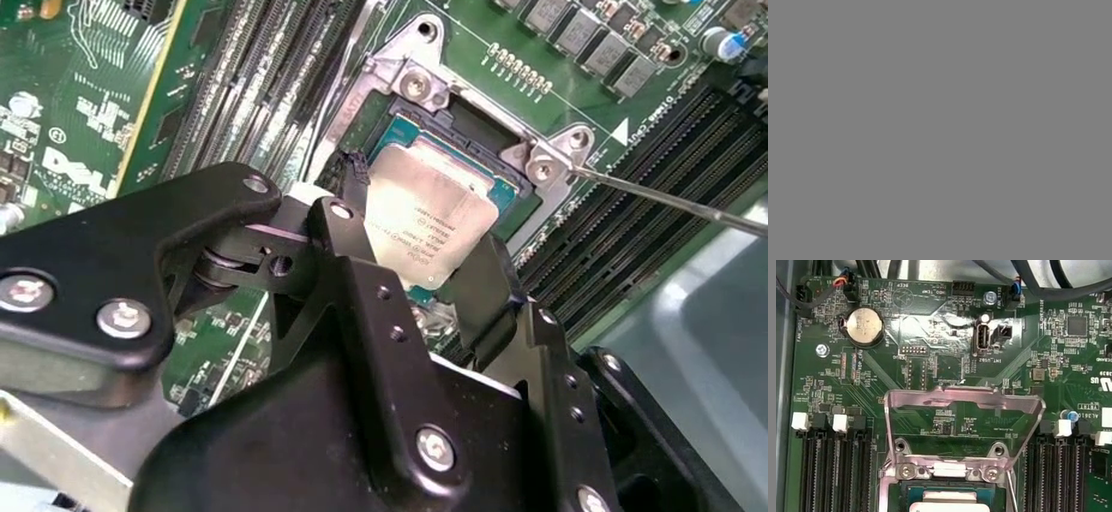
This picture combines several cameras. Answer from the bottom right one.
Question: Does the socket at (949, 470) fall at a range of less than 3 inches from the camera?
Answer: no

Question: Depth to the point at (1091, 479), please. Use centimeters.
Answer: about 15.7 centimeters

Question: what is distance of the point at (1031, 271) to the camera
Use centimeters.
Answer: about 14.5 centimeters

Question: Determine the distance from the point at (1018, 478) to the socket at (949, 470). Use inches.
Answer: about 1.6 inches

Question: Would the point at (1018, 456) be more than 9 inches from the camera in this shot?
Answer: no

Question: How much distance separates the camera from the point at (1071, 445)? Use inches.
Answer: about 6.4 inches

